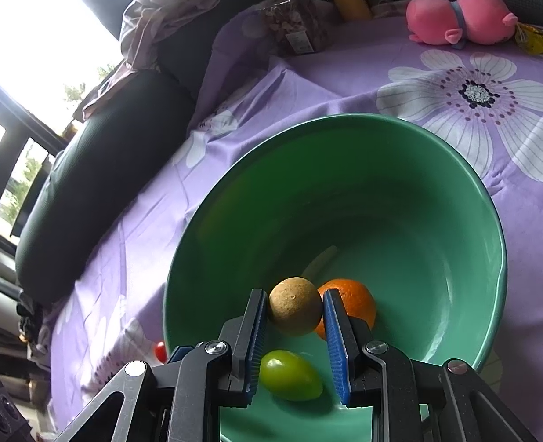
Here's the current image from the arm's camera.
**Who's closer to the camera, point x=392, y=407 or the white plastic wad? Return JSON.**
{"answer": null}

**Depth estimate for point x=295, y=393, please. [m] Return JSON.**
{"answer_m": 0.146}

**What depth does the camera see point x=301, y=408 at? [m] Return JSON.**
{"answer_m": 0.145}

